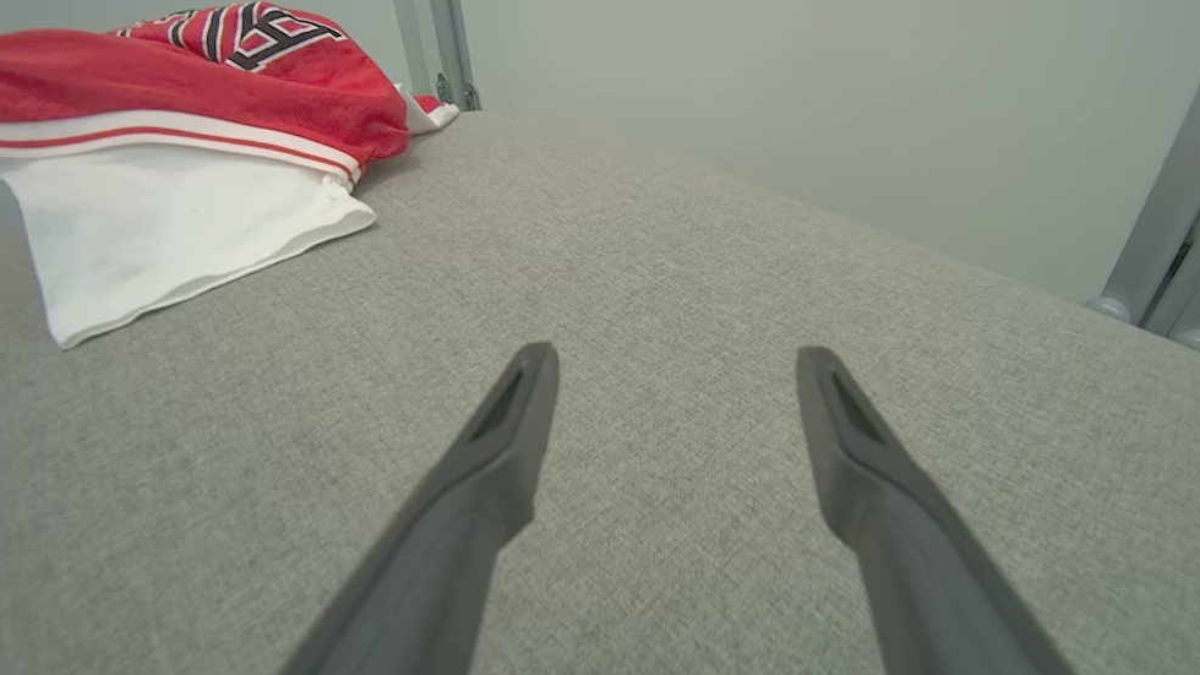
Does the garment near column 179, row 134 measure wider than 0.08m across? Yep.
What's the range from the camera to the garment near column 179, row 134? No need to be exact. The garment near column 179, row 134 sits about 11in away.
